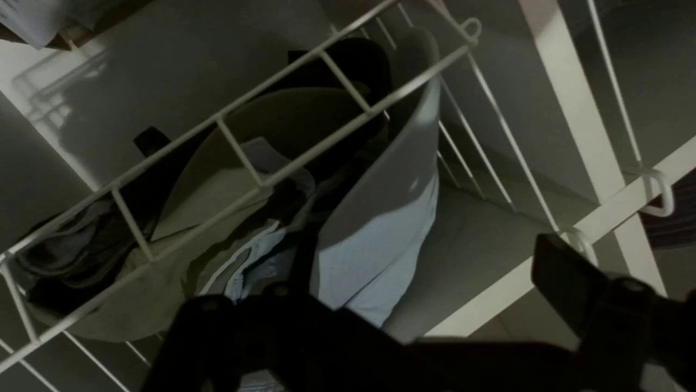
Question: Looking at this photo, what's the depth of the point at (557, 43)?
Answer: 19.6 centimetres.

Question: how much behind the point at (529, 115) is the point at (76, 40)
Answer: 16.3 centimetres.

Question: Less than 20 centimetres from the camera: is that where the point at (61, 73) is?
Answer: No.

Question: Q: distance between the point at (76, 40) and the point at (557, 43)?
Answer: 43.1 centimetres.

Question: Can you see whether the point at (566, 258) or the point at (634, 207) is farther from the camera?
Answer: The point at (634, 207).

